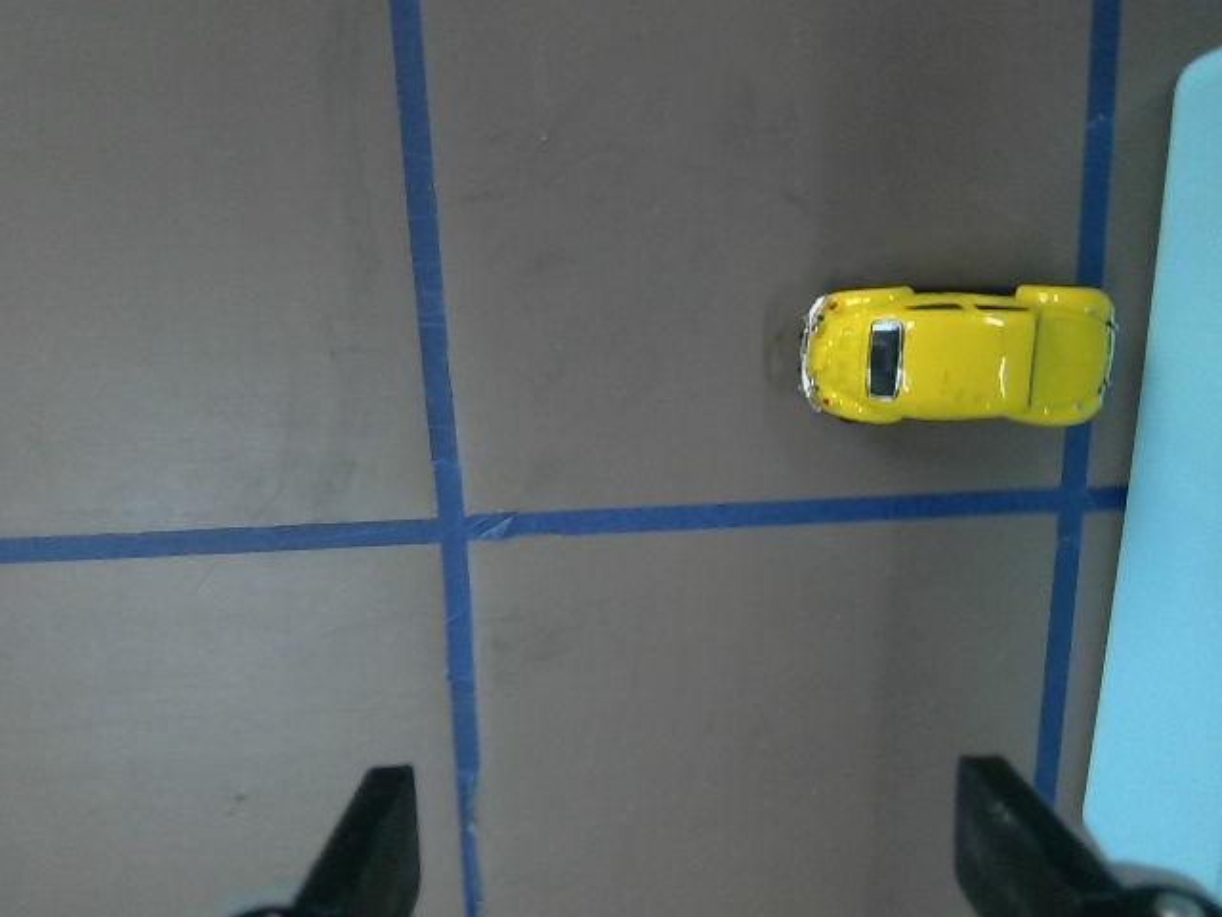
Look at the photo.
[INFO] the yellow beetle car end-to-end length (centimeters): 11
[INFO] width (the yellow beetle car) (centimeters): 4
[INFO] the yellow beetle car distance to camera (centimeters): 29
